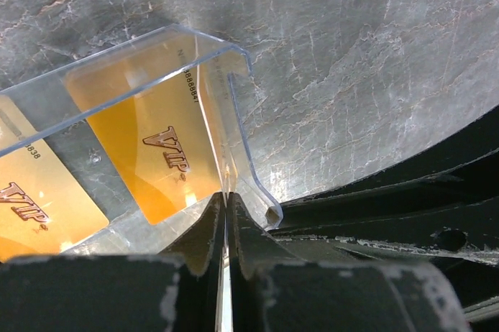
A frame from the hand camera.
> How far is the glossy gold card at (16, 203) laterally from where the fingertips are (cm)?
10.1 cm left.
